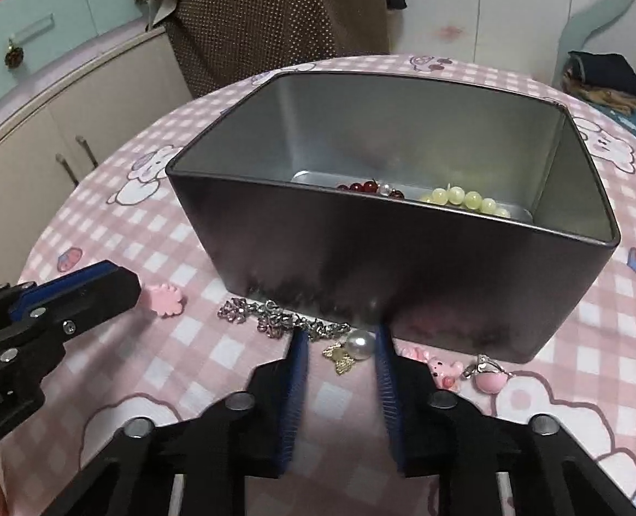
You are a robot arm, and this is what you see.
- what depth is point (133, 66) at
- about 68.4 centimetres
- Estimate how far from the lens point (506, 409) is.
- about 10.0 centimetres
- So how far away from us is point (603, 380) in this picture?
- about 9.5 centimetres
